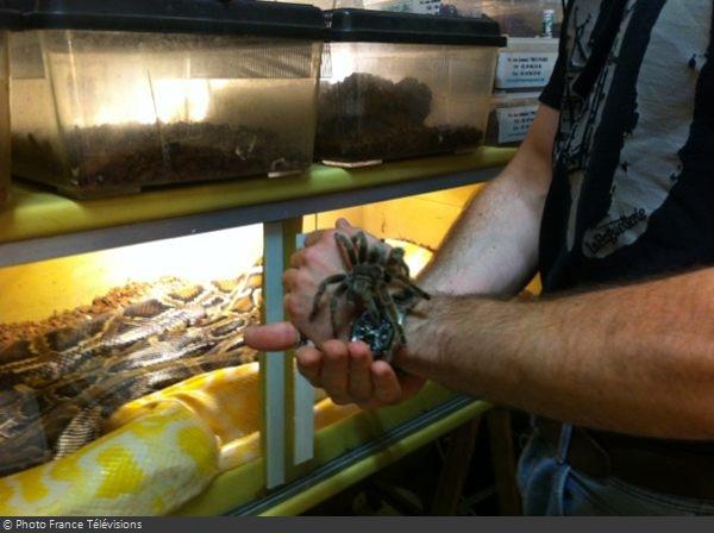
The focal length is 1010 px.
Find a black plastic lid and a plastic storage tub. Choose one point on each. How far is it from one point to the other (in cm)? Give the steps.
Black plastic lid: at (411, 29), depth ≈ 162.9 cm
Plastic storage tub: at (404, 86), depth ≈ 168.2 cm
Offset in the image plane ≈ 8.3 cm
Depth offset = 168.2 - 162.9 = 5.3 cm
Straight-line distance = √(offset in the image plane² + depth offset²) = √(8.3² + 5.3²) = 9.8 cm
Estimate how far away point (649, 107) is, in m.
1.343
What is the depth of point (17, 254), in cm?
131.0
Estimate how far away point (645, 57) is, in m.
1.351
